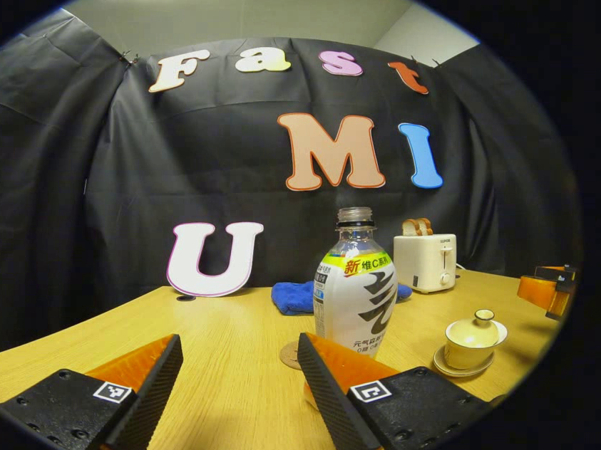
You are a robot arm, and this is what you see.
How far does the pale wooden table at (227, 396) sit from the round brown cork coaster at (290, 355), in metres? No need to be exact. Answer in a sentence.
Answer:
The direct distance between the round brown cork coaster at (290, 355) and the pale wooden table at (227, 396) works out to 0.11 m.
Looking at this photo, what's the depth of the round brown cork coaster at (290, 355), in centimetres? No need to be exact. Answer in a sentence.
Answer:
From the lens, the round brown cork coaster at (290, 355) is about 25 cm away.
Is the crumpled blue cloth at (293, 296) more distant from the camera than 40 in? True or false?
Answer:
False
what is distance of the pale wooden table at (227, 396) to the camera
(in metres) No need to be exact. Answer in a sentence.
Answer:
From the lens, the pale wooden table at (227, 396) is about 0.15 m away.
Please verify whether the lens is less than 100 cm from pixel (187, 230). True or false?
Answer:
True
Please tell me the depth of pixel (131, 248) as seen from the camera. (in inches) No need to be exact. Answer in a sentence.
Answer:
The z-distance from the camera to pixel (131, 248) is 22 in.
